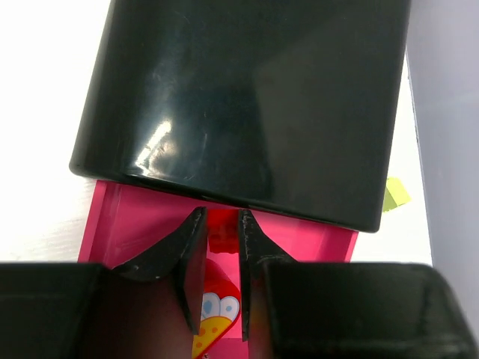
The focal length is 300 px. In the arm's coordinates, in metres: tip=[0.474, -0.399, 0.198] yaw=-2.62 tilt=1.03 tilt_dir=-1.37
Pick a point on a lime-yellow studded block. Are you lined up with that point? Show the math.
Lime-yellow studded block: at (397, 196)
Going straight down, the gripper lands at: (223, 215)
Offset right in the image ≈ 0.323 m
Offset up in the image ≈ 0.015 m
Image right, in the arm's axes = (cos(yaw), sin(yaw)) = (cos(-2.62), sin(-2.62)) = (-0.867, -0.498)
Image up, in the arm's axes = (-sin(yaw), cos(yaw)) = (0.498, -0.867)
Move = offset right × image right + offset up × image up = 0.323 × (-0.867, -0.498) + 0.015 × (0.498, -0.867) = (-0.273, -0.174) m
Goal = tip + move = (0.474, -0.399) + (-0.273, -0.174) = (0.201, -0.573) m
Length of the move = √((-0.273)² + (-0.174)²) = 0.324 m
Lined up (within 0.02 m)? 0.324 ≥ 0.02, so no
